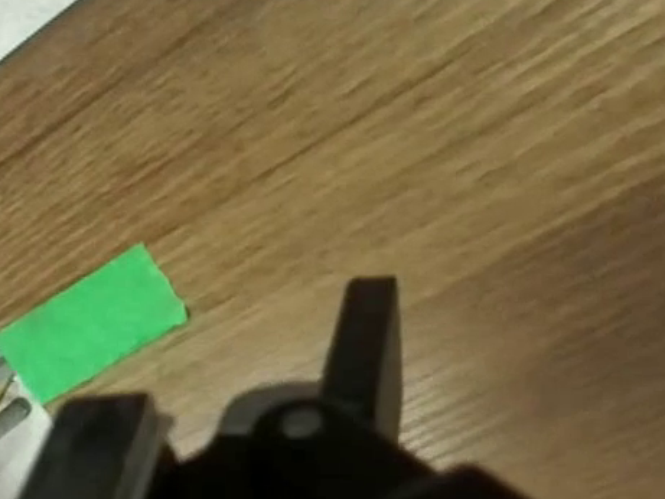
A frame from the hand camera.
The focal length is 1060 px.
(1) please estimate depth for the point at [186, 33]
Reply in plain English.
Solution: The distance from the camera to the point at [186, 33] is 25.8 cm.
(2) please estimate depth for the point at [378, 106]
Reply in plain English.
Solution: The distance from the camera to the point at [378, 106] is 24.6 cm.
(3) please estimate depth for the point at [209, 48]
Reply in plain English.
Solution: The distance from the camera to the point at [209, 48] is 25.7 cm.
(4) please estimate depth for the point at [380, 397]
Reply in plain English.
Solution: The distance from the camera to the point at [380, 397] is 12.9 cm.
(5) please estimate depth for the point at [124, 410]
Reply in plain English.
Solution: The distance from the camera to the point at [124, 410] is 12.0 cm.
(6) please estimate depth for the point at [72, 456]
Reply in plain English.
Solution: The distance from the camera to the point at [72, 456] is 11.2 cm.
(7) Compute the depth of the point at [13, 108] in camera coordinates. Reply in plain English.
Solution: The range from the camera to the point at [13, 108] is 28.4 cm.
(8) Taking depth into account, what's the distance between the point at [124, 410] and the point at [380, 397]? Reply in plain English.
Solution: The vector from the point at [124, 410] to the point at [380, 397] has a length of 2.9 cm.
